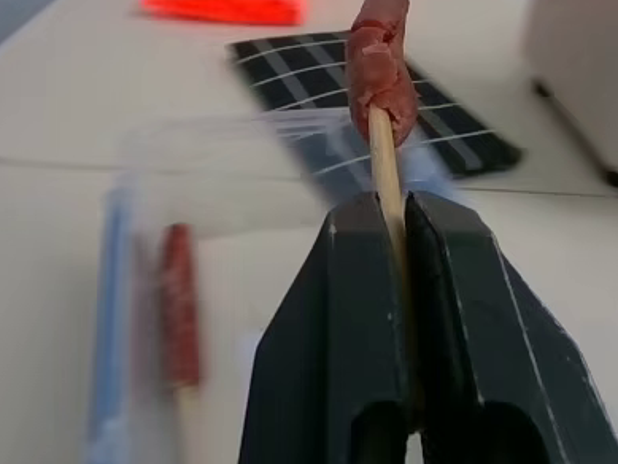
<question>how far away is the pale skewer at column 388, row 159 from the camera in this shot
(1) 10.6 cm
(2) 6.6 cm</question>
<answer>(1)</answer>
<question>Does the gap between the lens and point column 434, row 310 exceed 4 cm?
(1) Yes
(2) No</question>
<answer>(1)</answer>
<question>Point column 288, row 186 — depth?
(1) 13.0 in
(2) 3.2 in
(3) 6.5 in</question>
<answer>(1)</answer>
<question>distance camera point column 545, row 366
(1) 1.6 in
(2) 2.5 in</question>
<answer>(2)</answer>
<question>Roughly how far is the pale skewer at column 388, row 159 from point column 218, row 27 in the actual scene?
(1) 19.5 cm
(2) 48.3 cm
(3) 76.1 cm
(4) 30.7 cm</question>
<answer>(2)</answer>
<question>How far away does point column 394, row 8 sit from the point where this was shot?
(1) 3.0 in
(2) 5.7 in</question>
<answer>(2)</answer>
